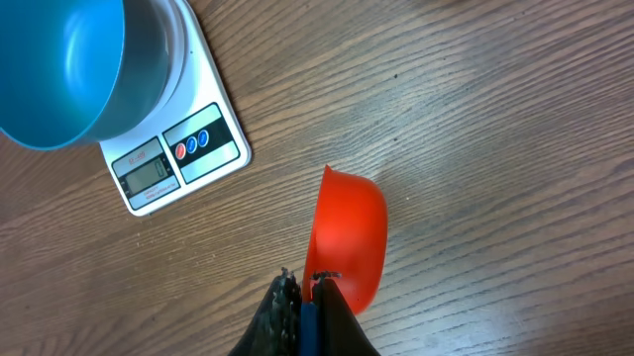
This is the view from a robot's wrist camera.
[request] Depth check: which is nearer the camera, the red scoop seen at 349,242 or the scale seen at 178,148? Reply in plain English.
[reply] Looks like the red scoop.
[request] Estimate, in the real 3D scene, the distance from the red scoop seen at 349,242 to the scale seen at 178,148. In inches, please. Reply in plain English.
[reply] Straight line: 9.4 in.
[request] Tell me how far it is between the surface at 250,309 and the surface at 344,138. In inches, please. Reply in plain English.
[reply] My estimate is 7.4 in.
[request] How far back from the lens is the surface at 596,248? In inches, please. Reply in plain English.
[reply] 8.9 in.
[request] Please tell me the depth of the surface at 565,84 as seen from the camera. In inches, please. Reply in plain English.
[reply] Its depth is about 8.9 in.
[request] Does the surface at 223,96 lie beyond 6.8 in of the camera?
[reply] yep
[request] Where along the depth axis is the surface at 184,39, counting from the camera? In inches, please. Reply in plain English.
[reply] Maybe 11.5 in.
